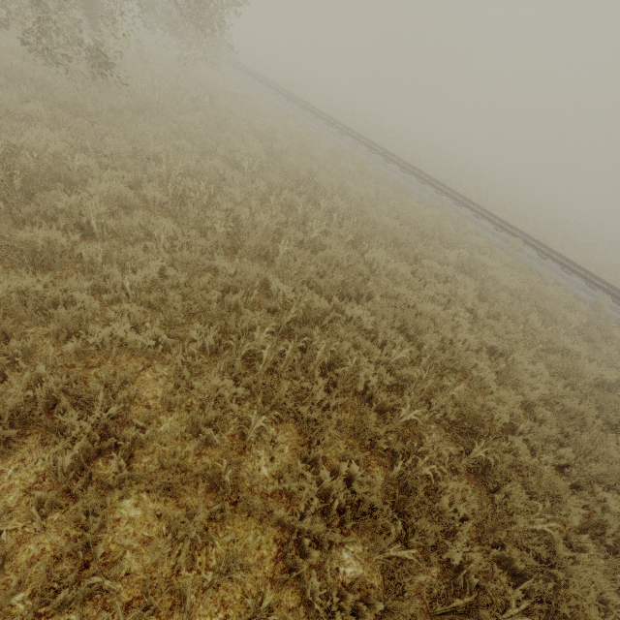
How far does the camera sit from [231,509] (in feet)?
10.1

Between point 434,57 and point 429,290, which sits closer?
point 429,290

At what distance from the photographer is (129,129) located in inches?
294

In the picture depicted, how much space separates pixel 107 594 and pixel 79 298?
9.97ft

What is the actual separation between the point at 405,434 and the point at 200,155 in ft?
27.9

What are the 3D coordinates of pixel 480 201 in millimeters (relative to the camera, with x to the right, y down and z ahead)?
(11014, -7020, 19969)

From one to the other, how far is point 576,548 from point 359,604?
3.52m

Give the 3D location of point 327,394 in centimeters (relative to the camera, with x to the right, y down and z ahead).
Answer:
(26, 121, 444)

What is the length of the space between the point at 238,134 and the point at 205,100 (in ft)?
9.57

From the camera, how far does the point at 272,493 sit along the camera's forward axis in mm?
3336

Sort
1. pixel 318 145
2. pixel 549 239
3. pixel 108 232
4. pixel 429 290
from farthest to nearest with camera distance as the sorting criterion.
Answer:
pixel 549 239 → pixel 318 145 → pixel 429 290 → pixel 108 232

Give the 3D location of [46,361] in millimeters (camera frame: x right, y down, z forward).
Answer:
(-2855, 563, 3365)

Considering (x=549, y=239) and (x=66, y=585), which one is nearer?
(x=66, y=585)

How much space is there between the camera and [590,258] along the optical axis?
19.8 metres

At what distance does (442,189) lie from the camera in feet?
50.4

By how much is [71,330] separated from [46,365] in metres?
0.50

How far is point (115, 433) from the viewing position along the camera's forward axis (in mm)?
2963

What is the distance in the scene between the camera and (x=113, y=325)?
348 centimetres

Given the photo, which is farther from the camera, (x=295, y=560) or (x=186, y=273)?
(x=186, y=273)

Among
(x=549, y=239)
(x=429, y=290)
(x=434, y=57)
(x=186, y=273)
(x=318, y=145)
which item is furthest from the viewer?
(x=434, y=57)

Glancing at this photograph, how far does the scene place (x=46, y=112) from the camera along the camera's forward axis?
6613 millimetres
